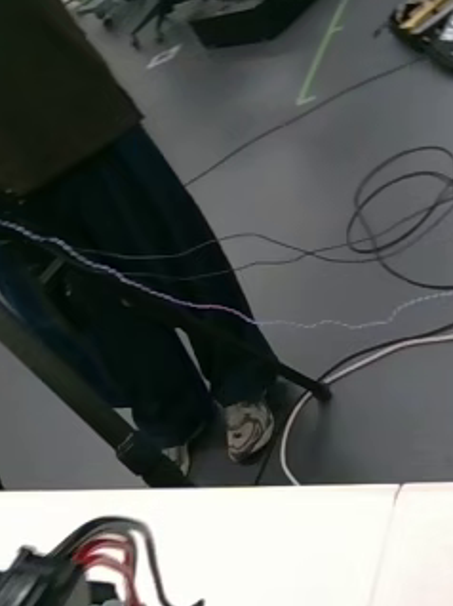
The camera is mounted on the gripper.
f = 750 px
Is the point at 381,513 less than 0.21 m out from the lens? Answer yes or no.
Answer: No.
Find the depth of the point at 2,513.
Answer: 0.79 m.
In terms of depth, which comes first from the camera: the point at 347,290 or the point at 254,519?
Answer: The point at 254,519.
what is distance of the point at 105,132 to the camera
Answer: 1.34 m.
